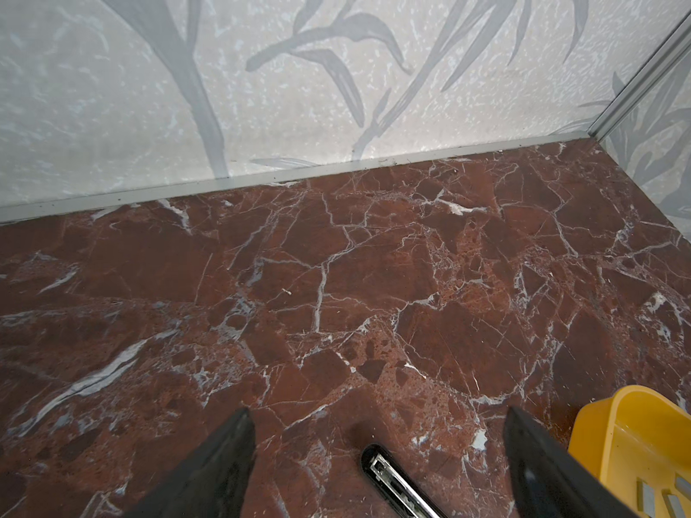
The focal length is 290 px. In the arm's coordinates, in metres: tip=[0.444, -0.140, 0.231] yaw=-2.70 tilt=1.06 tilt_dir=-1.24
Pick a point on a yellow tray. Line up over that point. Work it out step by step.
Yellow tray: pixel (637, 437)
Spot straight below the gripper: (334, 451)
Error right in the picture ≈ 0.345 m
Error up in the picture ≈ 0.009 m
Picture right, in the arm's axes = (cos(yaw), sin(yaw)) = (cos(-2.70), sin(-2.70)) = (-0.904, -0.427)
Picture up, in the arm's axes = (-sin(yaw), cos(yaw)) = (0.427, -0.904)
Move = error right · picture right + error up · picture up = 0.345 · (-0.904, -0.427) + 0.009 · (0.427, -0.904) = (-0.308, -0.155) m
Target = tip + move = (0.444, -0.140) + (-0.308, -0.155) = (0.136, -0.295) m
Length of the move = √((-0.308)² + (-0.155)²) = 0.345 m
Lined up to begin with (within 0.02 m)? 0.345 ≥ 0.02, so no
